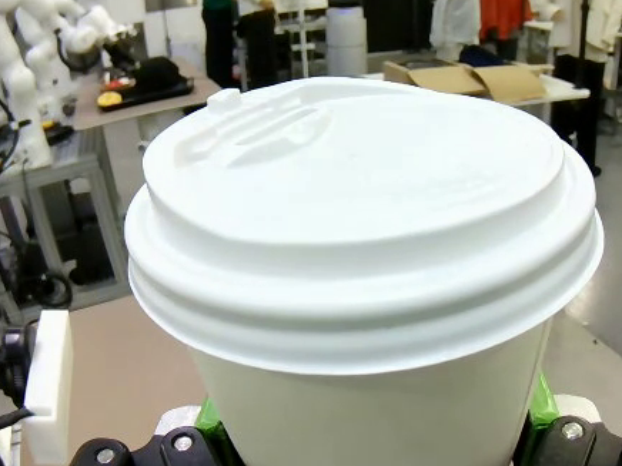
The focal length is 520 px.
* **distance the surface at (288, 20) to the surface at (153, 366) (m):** 4.8
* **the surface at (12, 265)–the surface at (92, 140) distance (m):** 0.7
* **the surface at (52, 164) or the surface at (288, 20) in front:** surface at (52, 164)
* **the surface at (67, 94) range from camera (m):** 2.7
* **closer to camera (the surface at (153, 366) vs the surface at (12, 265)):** surface at (153, 366)
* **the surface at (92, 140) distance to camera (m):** 2.1
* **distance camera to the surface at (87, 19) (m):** 1.9
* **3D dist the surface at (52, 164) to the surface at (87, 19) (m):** 0.6
